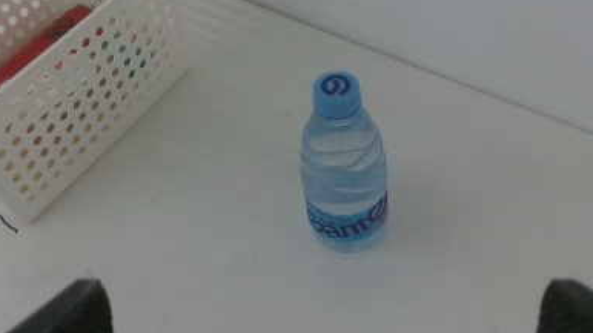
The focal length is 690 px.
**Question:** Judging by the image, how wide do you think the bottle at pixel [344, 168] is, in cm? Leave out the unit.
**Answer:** 5.9

